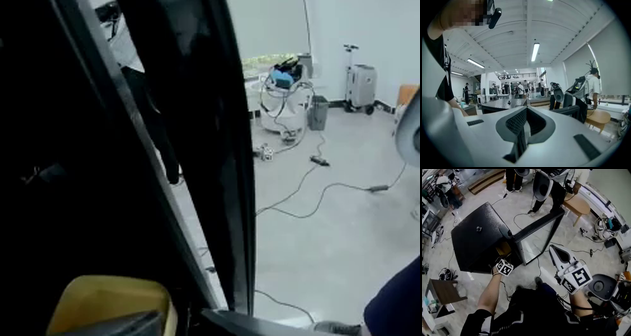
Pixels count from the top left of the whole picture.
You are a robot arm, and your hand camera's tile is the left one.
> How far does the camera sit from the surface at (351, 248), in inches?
33.2 in, roughly.
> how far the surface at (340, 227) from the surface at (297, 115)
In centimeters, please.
107.0 cm or so.
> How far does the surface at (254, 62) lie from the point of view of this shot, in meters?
About 2.313 m.
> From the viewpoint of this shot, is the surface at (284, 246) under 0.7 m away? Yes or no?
No
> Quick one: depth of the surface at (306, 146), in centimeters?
It's 167.8 cm away.
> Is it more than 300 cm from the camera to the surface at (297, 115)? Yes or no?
No
